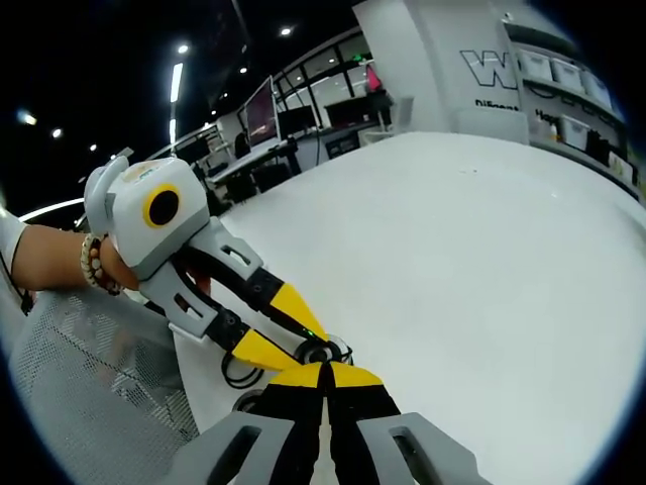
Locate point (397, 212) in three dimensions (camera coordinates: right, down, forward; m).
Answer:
(0.101, -0.060, 0.288)

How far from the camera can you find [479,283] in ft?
0.52

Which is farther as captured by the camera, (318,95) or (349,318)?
(318,95)

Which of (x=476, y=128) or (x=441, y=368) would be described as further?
(x=476, y=128)

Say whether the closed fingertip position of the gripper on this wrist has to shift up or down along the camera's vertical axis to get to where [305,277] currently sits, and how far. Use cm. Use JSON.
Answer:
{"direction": "up", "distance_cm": 3.8}

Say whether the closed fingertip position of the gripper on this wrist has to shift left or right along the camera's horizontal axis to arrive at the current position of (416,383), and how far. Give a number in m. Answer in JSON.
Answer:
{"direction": "right", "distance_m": 0.056}

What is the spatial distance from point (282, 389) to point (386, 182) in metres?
0.40

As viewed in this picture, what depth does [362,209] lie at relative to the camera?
320 millimetres

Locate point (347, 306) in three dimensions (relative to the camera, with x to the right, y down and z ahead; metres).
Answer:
(0.019, 0.045, 0.184)

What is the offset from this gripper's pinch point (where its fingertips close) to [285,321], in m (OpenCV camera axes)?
(-0.032, -0.017, 0.013)

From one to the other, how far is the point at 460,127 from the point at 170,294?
132.9cm

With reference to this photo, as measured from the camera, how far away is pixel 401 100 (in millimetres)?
1611

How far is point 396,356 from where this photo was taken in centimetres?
13.5

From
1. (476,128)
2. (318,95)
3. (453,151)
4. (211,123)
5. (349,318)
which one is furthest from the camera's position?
(211,123)

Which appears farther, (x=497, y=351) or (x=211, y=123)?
(x=211, y=123)

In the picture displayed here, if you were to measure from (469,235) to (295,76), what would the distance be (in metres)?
4.46

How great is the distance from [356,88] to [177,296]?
3652 mm

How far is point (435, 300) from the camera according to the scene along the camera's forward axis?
16.1 cm

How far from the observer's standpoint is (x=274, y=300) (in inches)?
5.23

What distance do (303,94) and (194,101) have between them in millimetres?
2144

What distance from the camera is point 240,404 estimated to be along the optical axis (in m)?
0.11

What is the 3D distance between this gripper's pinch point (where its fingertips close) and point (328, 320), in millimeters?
52

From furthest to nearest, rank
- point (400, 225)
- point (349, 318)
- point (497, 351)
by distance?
point (400, 225), point (349, 318), point (497, 351)

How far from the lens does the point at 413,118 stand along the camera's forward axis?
1678 millimetres

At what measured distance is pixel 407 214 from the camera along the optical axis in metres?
0.28

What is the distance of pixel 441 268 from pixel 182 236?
0.732 ft

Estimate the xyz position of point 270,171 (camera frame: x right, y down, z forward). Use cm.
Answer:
(-60.2, -90.5, 212.6)
